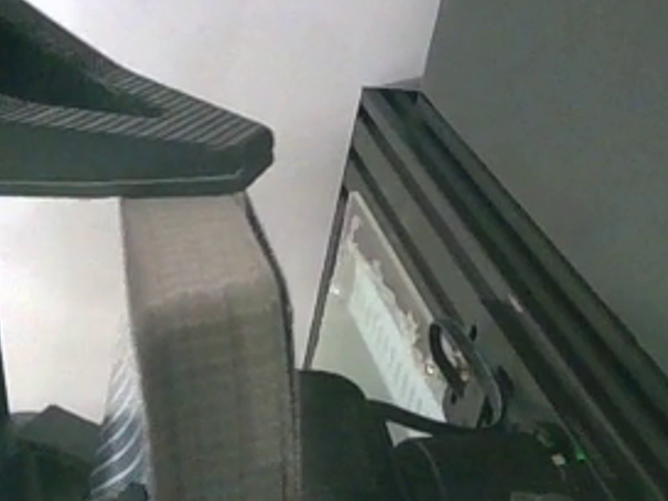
<question>Which one is closer to the lens, the spot at column 416, row 20 or the spot at column 266, row 352, in this image?</question>
<answer>The spot at column 266, row 352.</answer>
<question>Which is further off, the spot at column 23, row 224 or the spot at column 42, row 165?</question>
<answer>The spot at column 23, row 224.</answer>
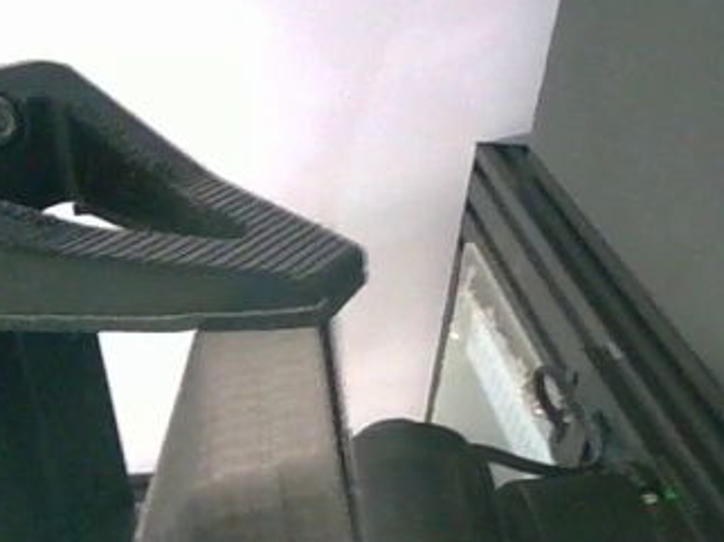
<question>Which one is closer to the lens, the spot at column 174, row 441 or the spot at column 109, row 46, in this image?</question>
<answer>The spot at column 174, row 441.</answer>
<question>Which is further off, the spot at column 662, row 75 or the spot at column 320, row 372?</question>
<answer>The spot at column 662, row 75.</answer>
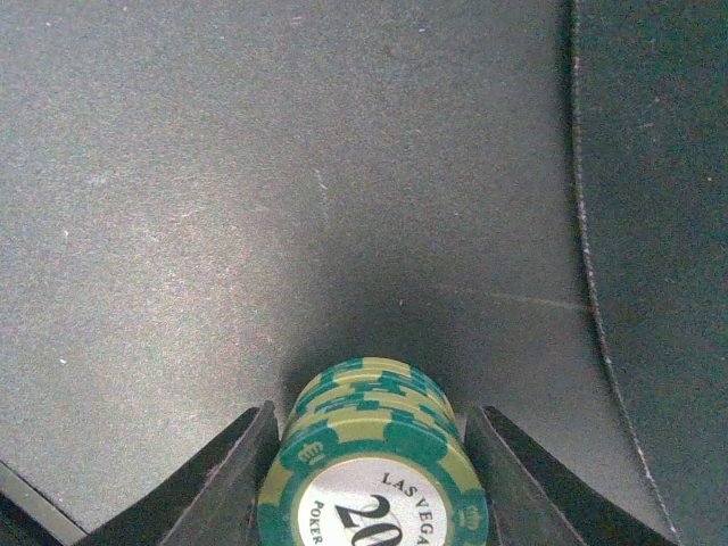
<question>Which is further off, the spot at column 345, row 509 or the spot at column 305, row 357?</question>
<answer>The spot at column 305, row 357.</answer>
